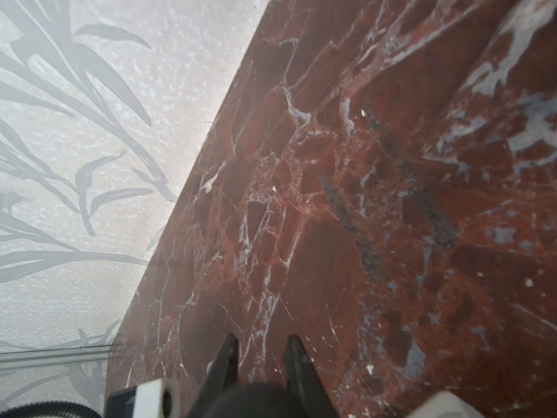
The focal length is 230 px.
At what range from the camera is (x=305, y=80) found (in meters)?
0.245

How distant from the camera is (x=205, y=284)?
12.16 inches

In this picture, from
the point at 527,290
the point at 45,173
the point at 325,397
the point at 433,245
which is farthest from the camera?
the point at 45,173

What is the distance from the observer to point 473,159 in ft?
0.421

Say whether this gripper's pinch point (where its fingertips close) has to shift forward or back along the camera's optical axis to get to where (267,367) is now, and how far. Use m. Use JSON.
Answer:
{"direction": "back", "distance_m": 0.021}

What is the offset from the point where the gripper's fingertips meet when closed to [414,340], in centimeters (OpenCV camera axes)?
(7.9, 1.3, 3.5)

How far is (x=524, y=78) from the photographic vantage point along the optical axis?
0.122 m

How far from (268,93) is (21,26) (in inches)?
13.49

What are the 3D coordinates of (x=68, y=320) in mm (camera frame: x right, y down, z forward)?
(-583, 289, 601)

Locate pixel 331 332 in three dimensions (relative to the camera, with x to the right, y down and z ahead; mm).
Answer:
(35, 79, 163)

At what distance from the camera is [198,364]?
0.281 metres

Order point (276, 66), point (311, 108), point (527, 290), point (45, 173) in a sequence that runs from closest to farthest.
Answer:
point (527, 290), point (311, 108), point (276, 66), point (45, 173)

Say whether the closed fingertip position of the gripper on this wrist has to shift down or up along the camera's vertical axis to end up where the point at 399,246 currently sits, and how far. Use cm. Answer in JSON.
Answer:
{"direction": "up", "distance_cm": 3.0}

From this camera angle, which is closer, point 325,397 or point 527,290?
point 325,397

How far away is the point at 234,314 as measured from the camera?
0.815ft

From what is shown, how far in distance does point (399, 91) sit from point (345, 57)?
70 millimetres

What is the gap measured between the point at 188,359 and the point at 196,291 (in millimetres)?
80

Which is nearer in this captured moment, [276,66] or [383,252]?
[383,252]

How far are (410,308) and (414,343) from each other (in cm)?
1.6

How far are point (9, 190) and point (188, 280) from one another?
14.49 inches

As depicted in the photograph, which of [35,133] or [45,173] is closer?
[35,133]

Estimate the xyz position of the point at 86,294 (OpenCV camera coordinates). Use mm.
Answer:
(-505, 210, 575)

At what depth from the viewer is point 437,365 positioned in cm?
12.0

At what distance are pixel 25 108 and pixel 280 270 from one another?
455 millimetres

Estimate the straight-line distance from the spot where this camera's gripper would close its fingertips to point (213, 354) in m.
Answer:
0.206

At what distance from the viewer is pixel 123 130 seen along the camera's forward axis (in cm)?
40.4

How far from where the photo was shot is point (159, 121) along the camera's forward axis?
0.419 m
